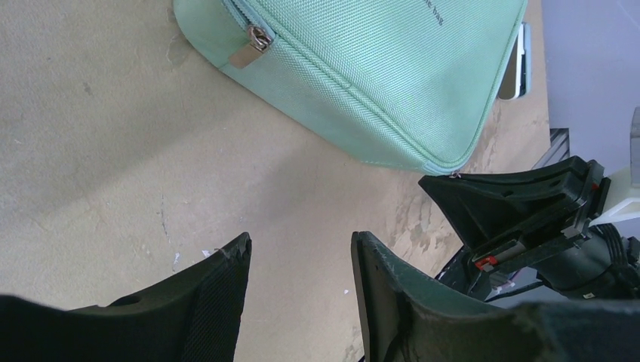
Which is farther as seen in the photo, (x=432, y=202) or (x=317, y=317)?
(x=432, y=202)

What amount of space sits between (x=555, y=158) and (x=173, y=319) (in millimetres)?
762

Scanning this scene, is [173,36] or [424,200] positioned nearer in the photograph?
[173,36]

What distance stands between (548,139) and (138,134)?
68.3 cm

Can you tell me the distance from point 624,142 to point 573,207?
54.3cm

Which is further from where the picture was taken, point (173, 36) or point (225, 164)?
point (225, 164)

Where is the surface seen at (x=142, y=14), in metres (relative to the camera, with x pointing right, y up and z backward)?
(-0.117, 0.109, -0.206)

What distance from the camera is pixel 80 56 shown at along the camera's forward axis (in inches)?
7.50

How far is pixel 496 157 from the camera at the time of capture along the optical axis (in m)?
0.505

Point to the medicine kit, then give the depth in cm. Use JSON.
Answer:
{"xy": [378, 68], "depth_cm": 20.7}

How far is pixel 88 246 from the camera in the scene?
20.7 centimetres

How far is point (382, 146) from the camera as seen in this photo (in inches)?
9.64

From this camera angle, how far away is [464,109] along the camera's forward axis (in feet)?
0.880

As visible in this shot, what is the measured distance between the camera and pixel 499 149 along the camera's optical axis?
0.506 metres

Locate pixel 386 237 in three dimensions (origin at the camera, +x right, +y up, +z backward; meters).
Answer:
(0.072, -0.062, -0.378)

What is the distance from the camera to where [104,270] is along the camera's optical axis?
214 millimetres

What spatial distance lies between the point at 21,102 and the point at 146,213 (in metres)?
0.092

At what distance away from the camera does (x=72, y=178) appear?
197 mm

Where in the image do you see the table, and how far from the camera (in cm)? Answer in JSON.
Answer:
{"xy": [113, 151], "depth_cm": 20.7}
